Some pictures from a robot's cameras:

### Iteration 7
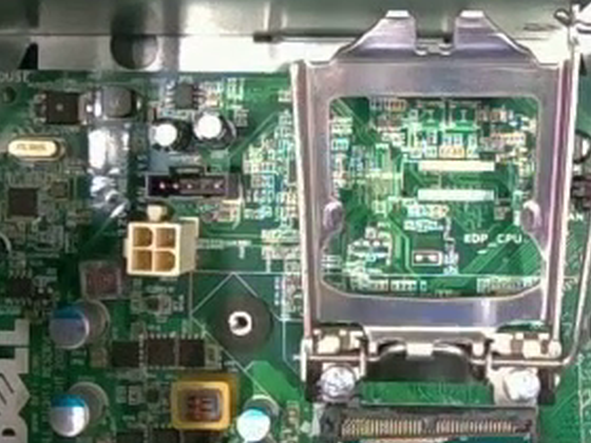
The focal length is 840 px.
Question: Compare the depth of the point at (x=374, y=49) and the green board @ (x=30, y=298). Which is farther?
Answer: The green board @ (x=30, y=298) is the farther one.


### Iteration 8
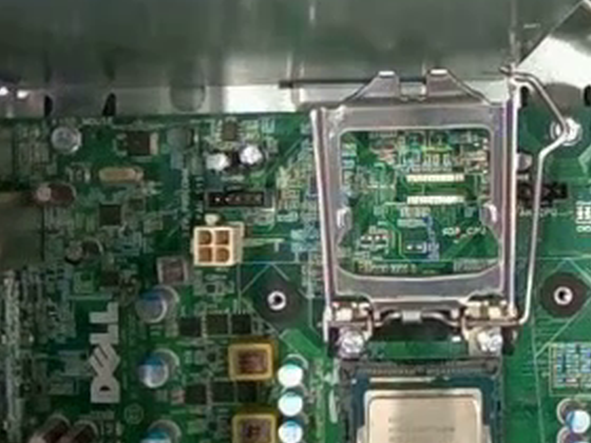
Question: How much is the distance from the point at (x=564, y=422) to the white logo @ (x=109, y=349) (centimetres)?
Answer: Approximately 12.2 cm.

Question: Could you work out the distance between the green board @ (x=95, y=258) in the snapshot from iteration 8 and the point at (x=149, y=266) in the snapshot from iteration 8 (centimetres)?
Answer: About 1.4 cm.

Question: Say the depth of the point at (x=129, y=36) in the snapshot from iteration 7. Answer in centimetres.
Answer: The camera is 17.4 cm from the point at (x=129, y=36) in the snapshot from iteration 7.

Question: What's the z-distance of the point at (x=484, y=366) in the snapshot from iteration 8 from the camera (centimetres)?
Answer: That's 21.5 cm.

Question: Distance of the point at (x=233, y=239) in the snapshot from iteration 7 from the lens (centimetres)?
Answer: About 16.8 cm from the camera.

